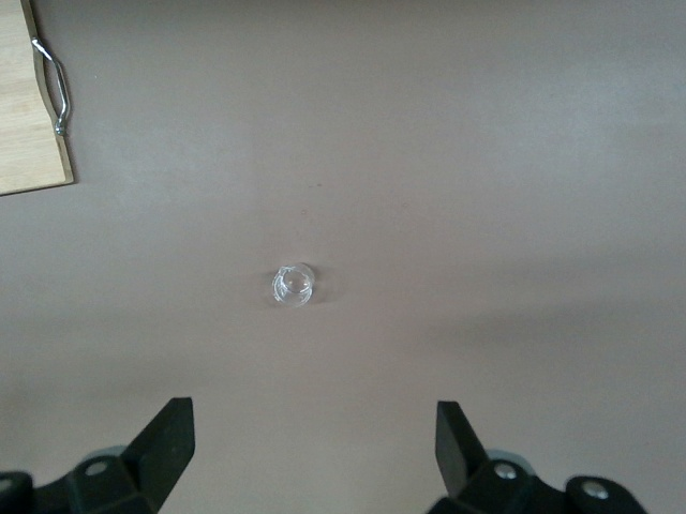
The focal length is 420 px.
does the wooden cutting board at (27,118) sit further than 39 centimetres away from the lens Yes
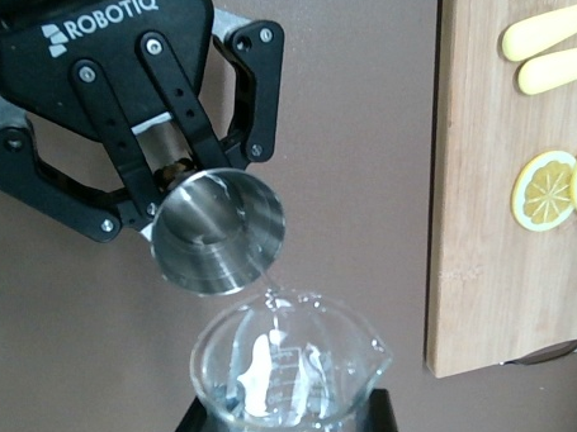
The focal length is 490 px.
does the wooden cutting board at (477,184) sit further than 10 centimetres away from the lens Yes
